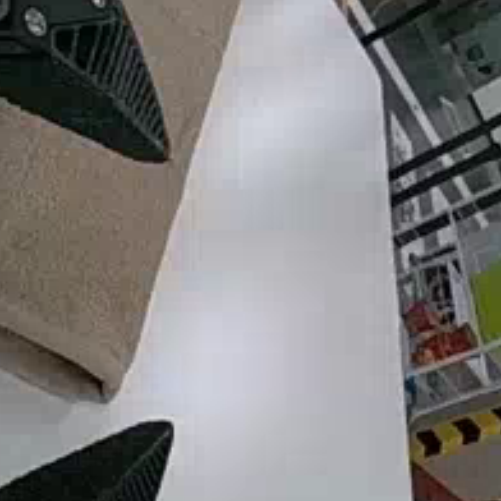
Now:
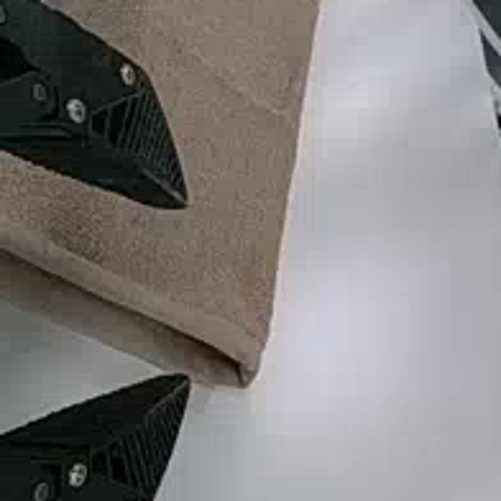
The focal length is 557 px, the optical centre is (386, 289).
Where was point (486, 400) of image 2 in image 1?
[342, 430]
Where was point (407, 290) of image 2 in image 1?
[278, 325]
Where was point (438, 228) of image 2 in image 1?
[315, 271]
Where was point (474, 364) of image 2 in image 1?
[334, 397]
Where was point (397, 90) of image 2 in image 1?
[292, 140]
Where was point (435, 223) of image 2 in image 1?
[313, 266]
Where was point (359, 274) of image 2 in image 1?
[232, 308]
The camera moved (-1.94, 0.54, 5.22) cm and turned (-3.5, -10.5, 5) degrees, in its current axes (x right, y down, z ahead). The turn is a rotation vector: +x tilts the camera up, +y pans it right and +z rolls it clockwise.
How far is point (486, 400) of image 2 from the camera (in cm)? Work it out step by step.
In image 1: (342, 430)
Lens distortion: small
Without the rotation = (342, 430) rotated by (3.5, 10.5, -5) degrees = (455, 394)
Shift in x = 455 - 486 = -31 px
Pixels from centre = 455 - 386 = 69 px
Depth = (focal length * move right - pixels from centre * move ahead) / shift = (557 * (-1.94) - 69 * 5.22) / (-31) = (-1080.58 - 360.18) / (-31) = -1440.76 / (-31) = 46.5 cm
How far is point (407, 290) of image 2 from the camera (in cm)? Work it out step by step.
In image 1: (278, 325)
Lens distortion: small
Without the rotation = (278, 325) rotated by (3.5, 10.5, -5) degrees = (383, 295)
Shift in x = 383 - 407 = -24 px
Pixels from centre = 383 - 386 = -3 px
Depth = (focal length * move right - pixels from centre * move ahead) / shift = (557 * (-1.94) - (-3) * 5.22) / (-24) = (-1080.58 - (-15.66)) / (-24) = -1064.92 / (-24) = 44.4 cm
